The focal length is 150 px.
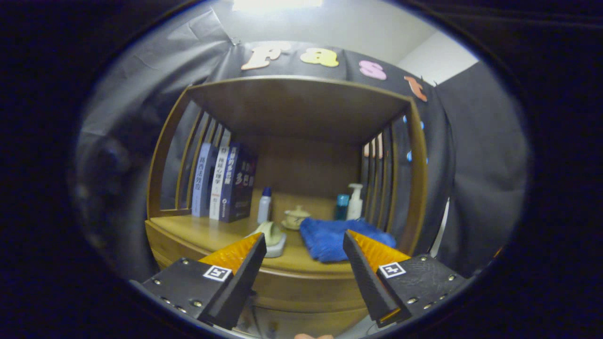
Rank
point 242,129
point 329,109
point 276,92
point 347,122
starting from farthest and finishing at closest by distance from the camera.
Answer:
point 242,129 > point 347,122 > point 329,109 > point 276,92

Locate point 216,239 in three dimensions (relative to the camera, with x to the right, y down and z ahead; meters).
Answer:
(-0.181, 0.150, 0.251)

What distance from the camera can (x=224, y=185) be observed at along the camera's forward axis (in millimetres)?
401

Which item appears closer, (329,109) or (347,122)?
(329,109)

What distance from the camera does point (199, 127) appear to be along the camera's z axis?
545 mm

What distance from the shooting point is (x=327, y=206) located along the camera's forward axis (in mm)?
555

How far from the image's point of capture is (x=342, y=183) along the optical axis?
0.56m

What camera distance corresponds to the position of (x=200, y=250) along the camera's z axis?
0.617ft

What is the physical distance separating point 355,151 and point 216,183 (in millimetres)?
512

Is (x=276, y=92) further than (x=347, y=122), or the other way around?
(x=347, y=122)

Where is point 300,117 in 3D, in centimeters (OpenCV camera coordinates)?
(-1.5, -19.6, 42.3)

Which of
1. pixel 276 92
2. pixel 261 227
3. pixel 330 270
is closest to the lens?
pixel 330 270

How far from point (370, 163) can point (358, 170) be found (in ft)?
0.34

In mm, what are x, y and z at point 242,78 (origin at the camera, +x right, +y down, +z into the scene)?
(-141, -250, 255)

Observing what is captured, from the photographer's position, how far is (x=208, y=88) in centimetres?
26.4

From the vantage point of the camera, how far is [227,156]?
41.7cm

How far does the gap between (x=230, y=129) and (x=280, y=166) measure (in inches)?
10.72

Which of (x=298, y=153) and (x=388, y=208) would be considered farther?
(x=298, y=153)

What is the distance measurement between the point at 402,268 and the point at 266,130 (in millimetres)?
581

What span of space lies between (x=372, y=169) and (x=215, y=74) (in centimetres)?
98.5

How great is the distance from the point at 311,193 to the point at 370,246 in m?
0.46

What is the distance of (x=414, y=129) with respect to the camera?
0.24m

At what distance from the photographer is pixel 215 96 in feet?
1.01
